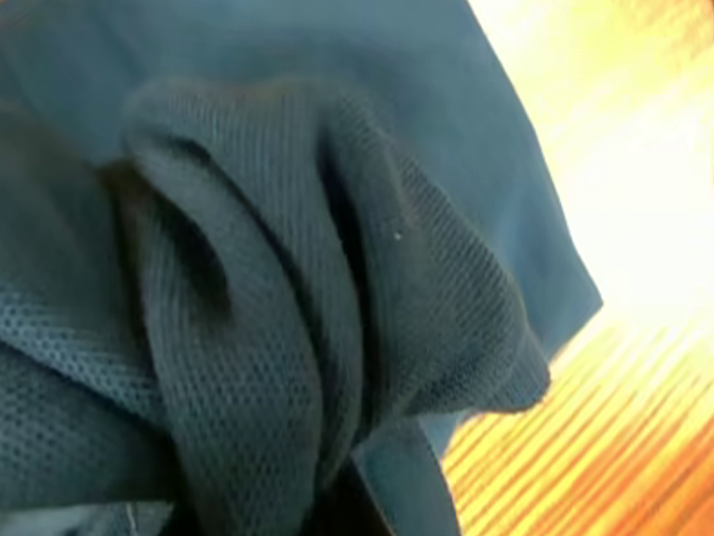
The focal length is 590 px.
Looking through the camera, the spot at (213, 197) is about 9 centimetres away.
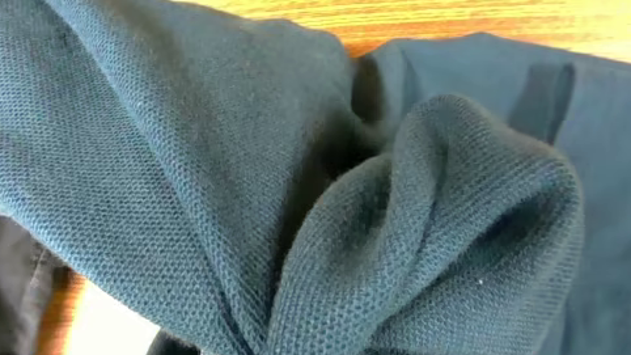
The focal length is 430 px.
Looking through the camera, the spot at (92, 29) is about 9 centimetres away.
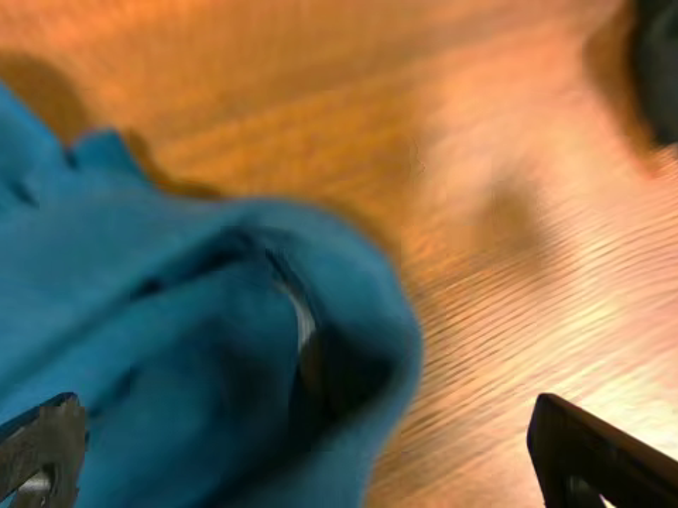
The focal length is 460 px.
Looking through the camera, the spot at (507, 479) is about 20 centimetres away.
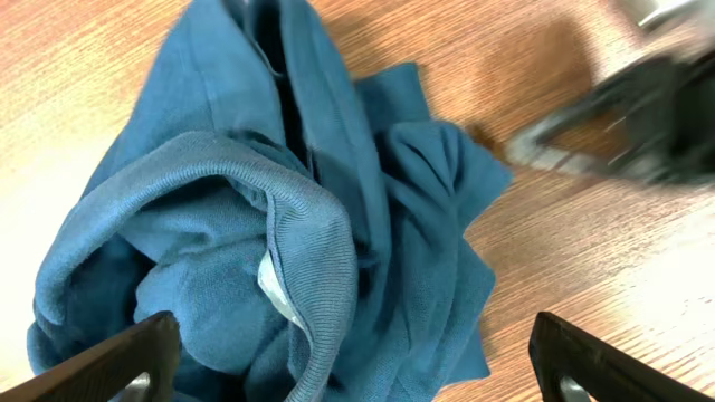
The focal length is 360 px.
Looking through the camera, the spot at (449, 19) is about 25 centimetres away.
